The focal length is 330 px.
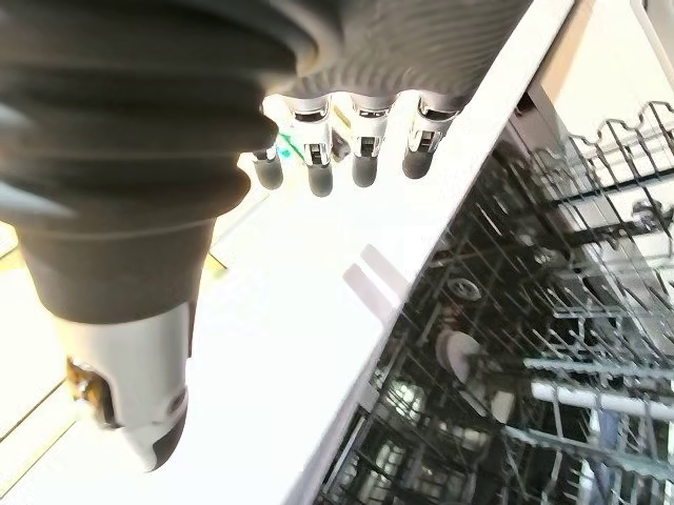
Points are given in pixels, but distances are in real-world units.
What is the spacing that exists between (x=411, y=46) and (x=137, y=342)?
0.09 m

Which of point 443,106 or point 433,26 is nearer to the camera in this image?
point 433,26

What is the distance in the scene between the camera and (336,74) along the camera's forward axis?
0.268 feet

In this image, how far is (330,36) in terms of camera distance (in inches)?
2.62

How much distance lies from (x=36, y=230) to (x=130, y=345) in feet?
0.08

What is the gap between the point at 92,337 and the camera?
61mm

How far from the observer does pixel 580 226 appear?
20.33 inches

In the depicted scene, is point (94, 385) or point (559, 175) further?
point (559, 175)

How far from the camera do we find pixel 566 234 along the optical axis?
538 mm

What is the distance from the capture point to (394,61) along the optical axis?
0.08 m

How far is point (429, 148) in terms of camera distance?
145 millimetres

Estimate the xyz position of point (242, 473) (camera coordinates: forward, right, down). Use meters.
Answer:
(0.151, -0.035, 0.093)

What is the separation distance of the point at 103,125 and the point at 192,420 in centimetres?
17.2

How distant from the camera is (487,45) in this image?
77 millimetres

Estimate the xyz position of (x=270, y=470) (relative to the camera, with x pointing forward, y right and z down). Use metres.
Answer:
(0.146, -0.022, 0.088)

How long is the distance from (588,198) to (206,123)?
0.59 meters

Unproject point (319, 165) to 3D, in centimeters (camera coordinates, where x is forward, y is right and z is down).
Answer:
(16.4, -0.1, -5.1)

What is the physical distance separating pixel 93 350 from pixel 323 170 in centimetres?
13.1

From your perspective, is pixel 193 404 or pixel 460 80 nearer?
pixel 460 80

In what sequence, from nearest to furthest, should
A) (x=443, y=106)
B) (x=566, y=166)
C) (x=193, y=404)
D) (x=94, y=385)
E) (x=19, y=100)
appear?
(x=19, y=100), (x=94, y=385), (x=443, y=106), (x=193, y=404), (x=566, y=166)

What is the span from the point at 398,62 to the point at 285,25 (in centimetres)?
3.4

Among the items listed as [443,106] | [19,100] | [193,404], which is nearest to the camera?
[19,100]

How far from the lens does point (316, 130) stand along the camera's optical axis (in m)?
0.14
